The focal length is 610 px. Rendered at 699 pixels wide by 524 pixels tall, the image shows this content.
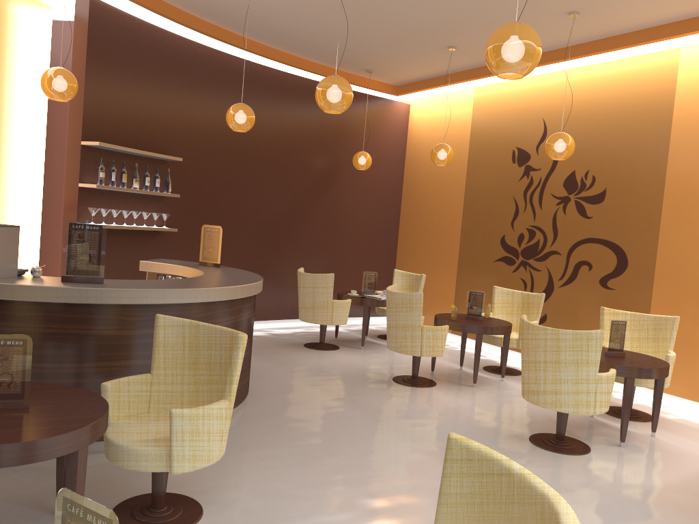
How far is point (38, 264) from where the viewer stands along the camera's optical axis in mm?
7025

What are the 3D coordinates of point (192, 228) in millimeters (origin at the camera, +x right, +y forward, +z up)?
(-2070, 7997, 446)

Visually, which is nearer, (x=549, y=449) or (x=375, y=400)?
(x=549, y=449)

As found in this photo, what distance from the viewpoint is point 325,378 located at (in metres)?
6.40

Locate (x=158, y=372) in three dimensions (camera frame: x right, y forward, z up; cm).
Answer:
(-111, 350, -64)

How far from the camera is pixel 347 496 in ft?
12.0

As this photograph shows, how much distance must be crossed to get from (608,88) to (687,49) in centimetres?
95

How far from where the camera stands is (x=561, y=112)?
7.86 meters

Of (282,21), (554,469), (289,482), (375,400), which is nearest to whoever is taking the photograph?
(289,482)

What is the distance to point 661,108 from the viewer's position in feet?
22.2

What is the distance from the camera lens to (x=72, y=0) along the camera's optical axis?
22.3ft

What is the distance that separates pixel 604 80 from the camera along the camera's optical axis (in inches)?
290

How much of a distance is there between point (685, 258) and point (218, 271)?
16.1 feet

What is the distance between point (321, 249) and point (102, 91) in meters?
4.14

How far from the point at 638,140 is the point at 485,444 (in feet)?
13.9

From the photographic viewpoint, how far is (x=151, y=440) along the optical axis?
305 cm

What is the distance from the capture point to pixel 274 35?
7864 millimetres

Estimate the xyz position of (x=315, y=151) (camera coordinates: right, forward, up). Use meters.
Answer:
(-0.52, 9.40, 1.72)

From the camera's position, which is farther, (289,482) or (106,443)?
(289,482)

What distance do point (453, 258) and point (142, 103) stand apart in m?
5.00

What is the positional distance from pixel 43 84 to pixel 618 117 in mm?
6155

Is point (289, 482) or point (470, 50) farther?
point (470, 50)

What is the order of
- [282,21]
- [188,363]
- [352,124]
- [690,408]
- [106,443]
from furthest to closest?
[352,124] > [282,21] > [690,408] > [188,363] > [106,443]
